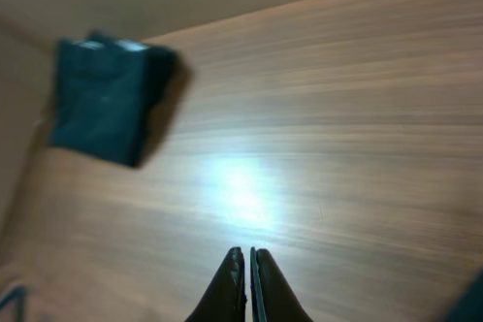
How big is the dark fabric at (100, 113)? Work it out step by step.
Physical span: about 22.9 cm
Opposite edges: (90, 154), (120, 40)
Apparent span = sqrt((120 - 90)^2 + (154 - 40)^2) = 118 px
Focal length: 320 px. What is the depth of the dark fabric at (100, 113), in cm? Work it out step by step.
Distance from the camera = focal length * physical span / apparent span = 320 * 22.9 / 118 = 62.1 cm
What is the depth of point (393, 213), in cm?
36.0
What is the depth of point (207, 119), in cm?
55.6
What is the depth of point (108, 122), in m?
0.585
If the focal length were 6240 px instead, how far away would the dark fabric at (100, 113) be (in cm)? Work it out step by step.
Distance from the camera = focal length * physical span / apparent span = 6240 * 22.9 / 118 = 1211.0 cm
